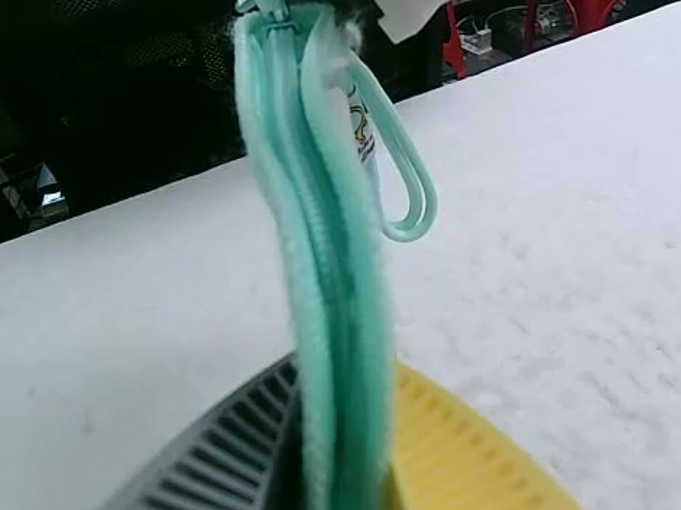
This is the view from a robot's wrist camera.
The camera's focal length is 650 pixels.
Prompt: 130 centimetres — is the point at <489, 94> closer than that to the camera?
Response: Yes

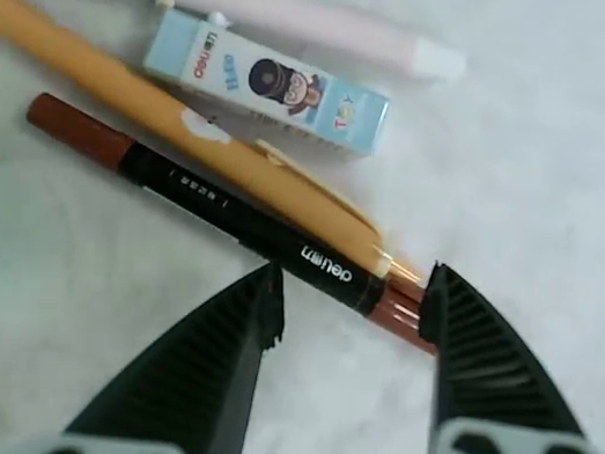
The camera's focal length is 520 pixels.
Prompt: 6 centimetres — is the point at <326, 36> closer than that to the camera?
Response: No

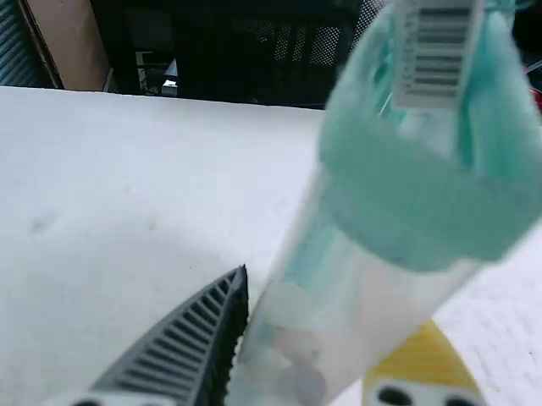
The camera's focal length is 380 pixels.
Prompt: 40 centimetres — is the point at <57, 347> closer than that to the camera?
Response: Yes

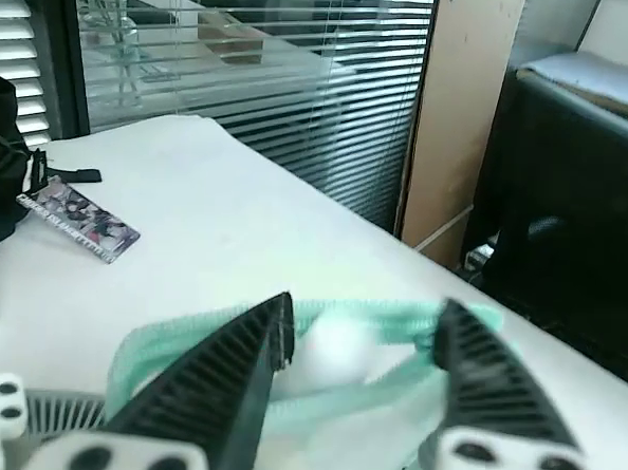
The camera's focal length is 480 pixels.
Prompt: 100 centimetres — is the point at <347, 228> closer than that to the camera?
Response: Yes

